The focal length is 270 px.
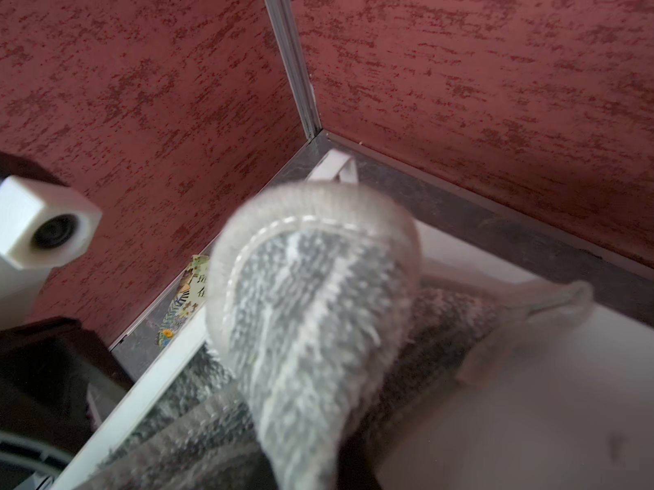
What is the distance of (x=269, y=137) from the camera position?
65.6cm

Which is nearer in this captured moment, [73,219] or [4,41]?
[73,219]

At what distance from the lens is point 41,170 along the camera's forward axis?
0.396 feet

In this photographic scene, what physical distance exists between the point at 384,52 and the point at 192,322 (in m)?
0.51

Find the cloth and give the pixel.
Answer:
(315,323)

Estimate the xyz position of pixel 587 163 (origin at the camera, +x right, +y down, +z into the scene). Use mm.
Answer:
(349, -103, 395)

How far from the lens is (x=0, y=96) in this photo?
1.013 ft

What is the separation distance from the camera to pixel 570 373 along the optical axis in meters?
0.10

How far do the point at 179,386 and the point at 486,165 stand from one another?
546mm

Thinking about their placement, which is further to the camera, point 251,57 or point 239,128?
point 239,128

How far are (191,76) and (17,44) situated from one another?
0.710 feet

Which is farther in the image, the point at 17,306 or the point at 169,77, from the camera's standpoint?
the point at 169,77

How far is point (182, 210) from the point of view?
0.57 metres

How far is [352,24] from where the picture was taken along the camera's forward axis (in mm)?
461

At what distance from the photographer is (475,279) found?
4.61 inches

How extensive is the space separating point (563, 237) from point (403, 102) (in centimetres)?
33.7

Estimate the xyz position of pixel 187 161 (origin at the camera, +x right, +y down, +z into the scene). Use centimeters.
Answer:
(-27.9, -15.6, 52.8)

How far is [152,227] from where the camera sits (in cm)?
53.7
